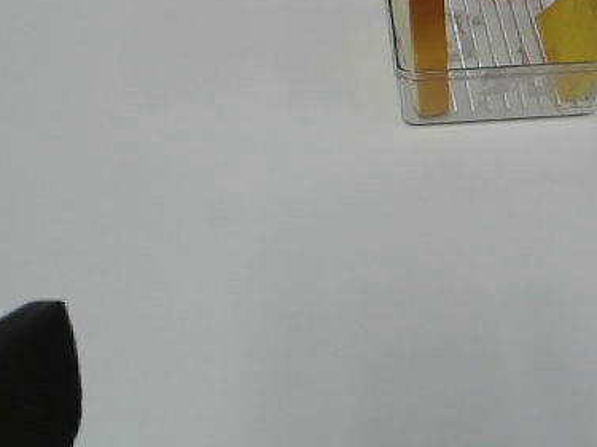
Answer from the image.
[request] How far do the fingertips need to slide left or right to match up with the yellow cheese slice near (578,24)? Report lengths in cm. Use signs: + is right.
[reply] 12.6
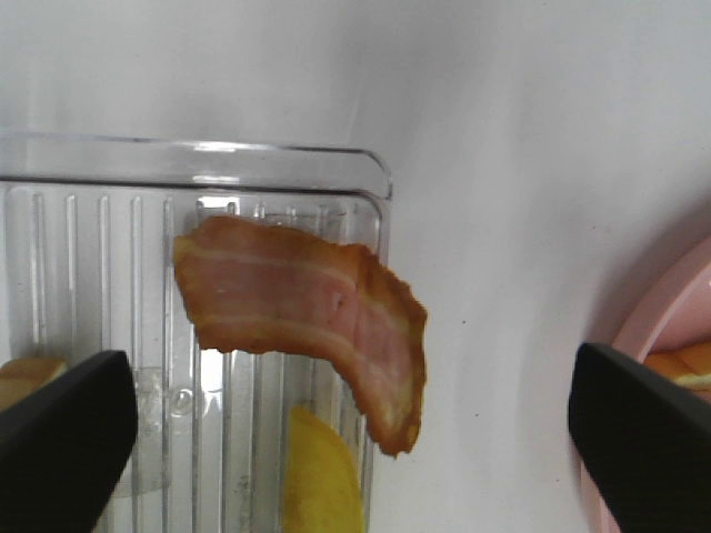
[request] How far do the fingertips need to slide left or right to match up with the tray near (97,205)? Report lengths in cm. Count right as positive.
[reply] -8.9
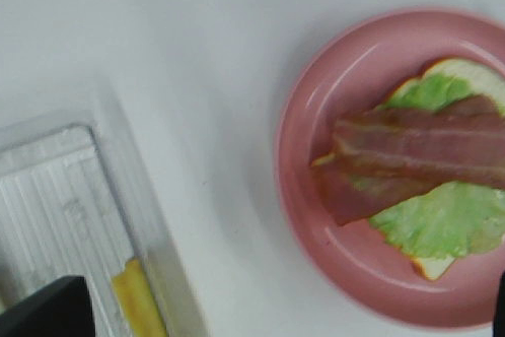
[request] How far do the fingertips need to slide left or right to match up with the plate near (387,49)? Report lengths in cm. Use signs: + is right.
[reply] 6.6
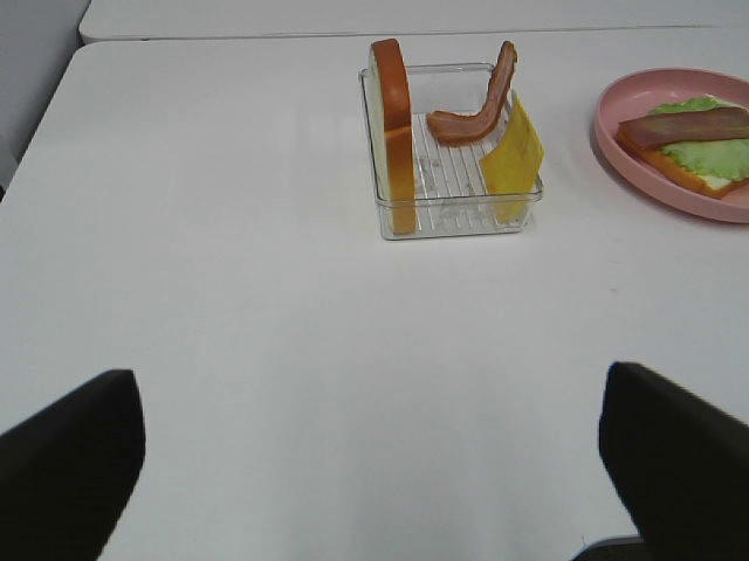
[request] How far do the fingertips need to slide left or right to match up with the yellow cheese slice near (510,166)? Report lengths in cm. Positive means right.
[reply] 12.6
